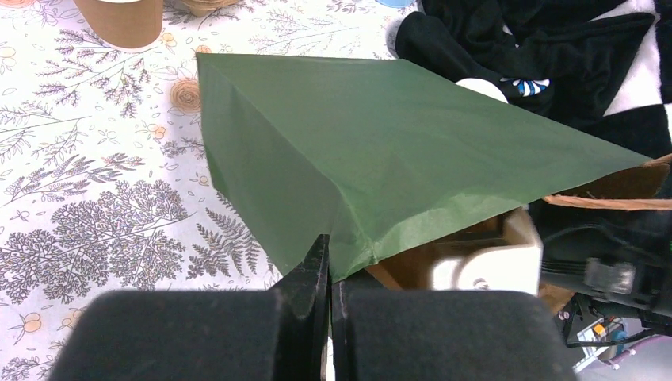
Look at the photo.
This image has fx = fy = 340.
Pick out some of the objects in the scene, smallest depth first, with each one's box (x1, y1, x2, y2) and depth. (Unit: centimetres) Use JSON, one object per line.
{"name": "brown paper cup", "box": [74, 0, 163, 49], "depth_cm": 30.2}
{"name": "black garment", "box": [395, 0, 655, 129], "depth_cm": 42.5}

